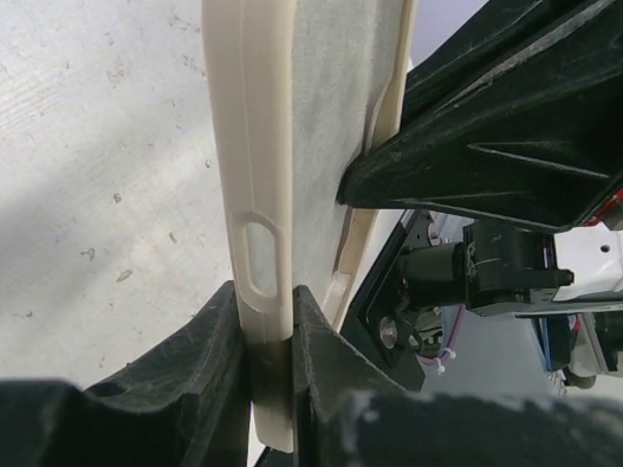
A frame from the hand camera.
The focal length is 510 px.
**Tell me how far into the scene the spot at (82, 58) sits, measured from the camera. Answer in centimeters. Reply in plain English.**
From the lens, the spot at (82, 58) is about 28.4 cm away.

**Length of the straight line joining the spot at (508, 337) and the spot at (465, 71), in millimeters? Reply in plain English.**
The actual distance between the spot at (508, 337) and the spot at (465, 71) is close to 703 mm.

